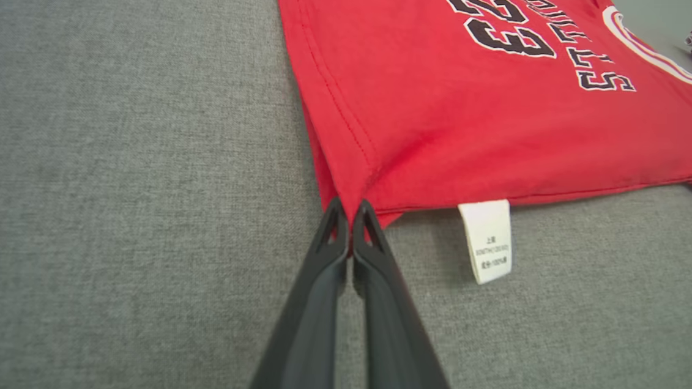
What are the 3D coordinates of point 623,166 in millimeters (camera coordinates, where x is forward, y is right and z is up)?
(180, 170, 17)

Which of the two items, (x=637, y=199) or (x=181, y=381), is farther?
(x=637, y=199)

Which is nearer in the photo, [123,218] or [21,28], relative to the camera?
[123,218]

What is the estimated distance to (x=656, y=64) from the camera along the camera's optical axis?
294 mm

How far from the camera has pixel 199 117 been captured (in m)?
0.13

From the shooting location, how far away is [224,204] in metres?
0.12

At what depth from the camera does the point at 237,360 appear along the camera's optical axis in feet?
0.32

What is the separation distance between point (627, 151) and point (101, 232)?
282 mm

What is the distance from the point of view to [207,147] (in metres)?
0.12

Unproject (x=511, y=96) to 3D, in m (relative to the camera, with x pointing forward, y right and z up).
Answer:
(0.184, 0.102, 0.061)

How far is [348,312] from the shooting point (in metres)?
0.11

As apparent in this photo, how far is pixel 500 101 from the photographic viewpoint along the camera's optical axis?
0.18 meters

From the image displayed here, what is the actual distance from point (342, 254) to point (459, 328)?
0.07 meters

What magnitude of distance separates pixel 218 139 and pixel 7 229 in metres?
0.08

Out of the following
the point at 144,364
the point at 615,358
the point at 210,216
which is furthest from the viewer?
the point at 615,358

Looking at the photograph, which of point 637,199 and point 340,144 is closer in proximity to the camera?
point 340,144

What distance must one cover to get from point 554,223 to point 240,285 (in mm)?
155

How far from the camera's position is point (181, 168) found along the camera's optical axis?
4.63 inches

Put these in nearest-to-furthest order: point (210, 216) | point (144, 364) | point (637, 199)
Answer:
point (144, 364)
point (210, 216)
point (637, 199)

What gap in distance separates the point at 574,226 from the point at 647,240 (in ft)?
0.18

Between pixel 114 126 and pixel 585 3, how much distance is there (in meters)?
0.46

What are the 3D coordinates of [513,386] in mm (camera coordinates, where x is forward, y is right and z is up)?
(120, 68, -78)

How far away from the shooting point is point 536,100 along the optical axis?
190mm
